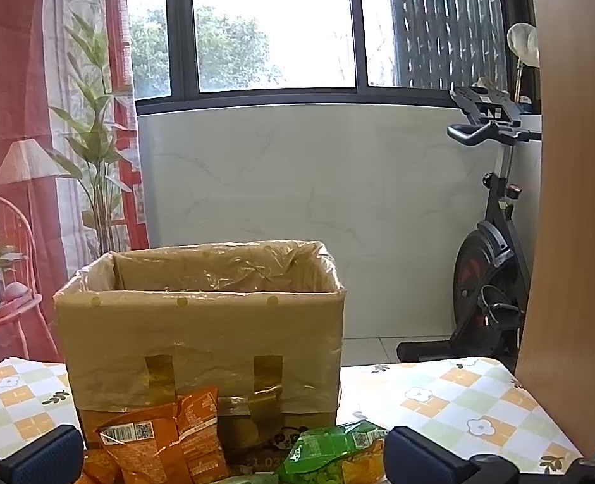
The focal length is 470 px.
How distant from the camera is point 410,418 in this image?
1.970 ft

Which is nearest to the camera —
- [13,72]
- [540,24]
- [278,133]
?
[540,24]

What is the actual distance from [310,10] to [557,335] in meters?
1.713

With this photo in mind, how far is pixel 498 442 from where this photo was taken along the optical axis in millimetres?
532

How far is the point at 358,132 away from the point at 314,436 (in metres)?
1.563

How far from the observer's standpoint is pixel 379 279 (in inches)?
77.25

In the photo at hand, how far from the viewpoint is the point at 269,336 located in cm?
45.3

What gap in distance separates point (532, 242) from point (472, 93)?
1.913 ft

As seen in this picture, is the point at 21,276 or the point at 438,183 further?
the point at 438,183

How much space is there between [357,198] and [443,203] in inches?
14.28

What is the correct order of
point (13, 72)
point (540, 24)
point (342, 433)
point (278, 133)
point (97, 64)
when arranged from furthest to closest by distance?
point (278, 133) → point (97, 64) → point (13, 72) → point (540, 24) → point (342, 433)

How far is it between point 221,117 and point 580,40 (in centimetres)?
147.4

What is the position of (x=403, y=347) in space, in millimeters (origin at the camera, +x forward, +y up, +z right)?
(1837, -408, 434)

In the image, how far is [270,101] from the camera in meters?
1.916

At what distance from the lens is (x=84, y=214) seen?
1.422 meters

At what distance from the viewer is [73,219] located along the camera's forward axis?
54.39 inches

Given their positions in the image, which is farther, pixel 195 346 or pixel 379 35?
pixel 379 35

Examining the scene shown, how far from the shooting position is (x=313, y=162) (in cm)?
186.0

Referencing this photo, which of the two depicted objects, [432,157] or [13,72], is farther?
[432,157]

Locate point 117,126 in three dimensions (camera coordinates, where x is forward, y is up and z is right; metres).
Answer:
(1.527, 0.419, -0.608)

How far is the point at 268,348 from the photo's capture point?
0.456 m

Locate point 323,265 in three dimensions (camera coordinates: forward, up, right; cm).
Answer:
(55.1, -2.7, 3.0)

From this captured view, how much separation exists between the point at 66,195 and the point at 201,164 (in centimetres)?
62.3
